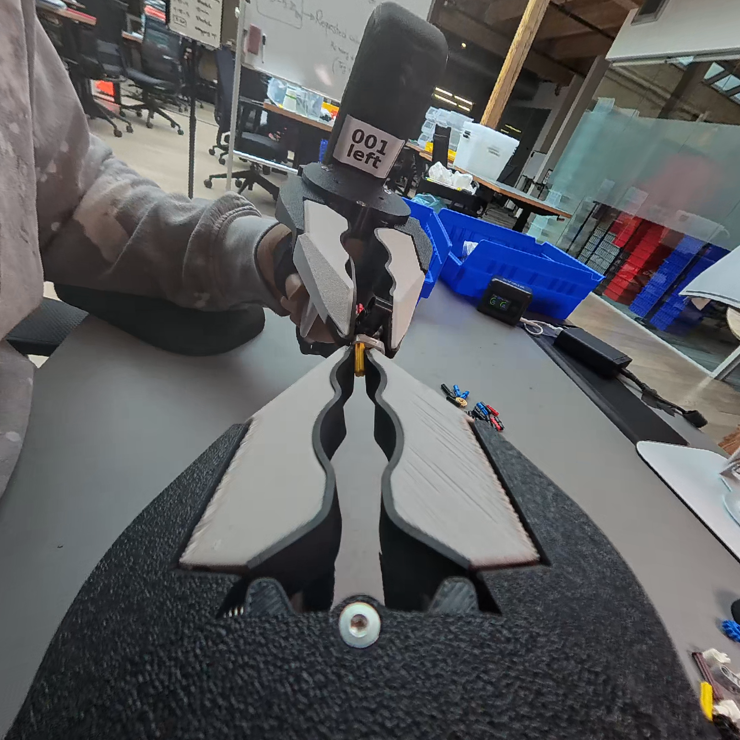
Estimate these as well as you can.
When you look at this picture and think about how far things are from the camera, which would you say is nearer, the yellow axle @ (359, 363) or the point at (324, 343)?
The yellow axle @ (359, 363).
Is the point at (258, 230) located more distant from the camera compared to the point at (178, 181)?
No.
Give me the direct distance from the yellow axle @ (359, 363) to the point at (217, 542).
3.3 in.
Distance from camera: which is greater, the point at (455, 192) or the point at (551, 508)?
The point at (455, 192).
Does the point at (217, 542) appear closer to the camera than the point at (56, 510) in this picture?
Yes.
